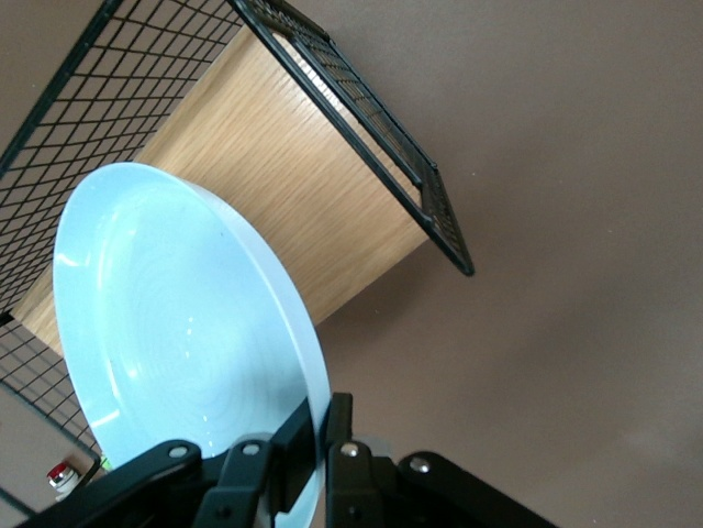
Operator: depth of the plate at <181, 341>
Report lengths in inches.
Robot: About 8.2 in from the camera.
Operator: Estimate the distance that separates the plate at <181, 341> and the spot at <232, 248>. Report lengths in inches.
Robot: approx 2.8 in
Operator: What is the depth value of the spot at <232, 248>? Report lengths in inches.
Robot: 6.5 in.
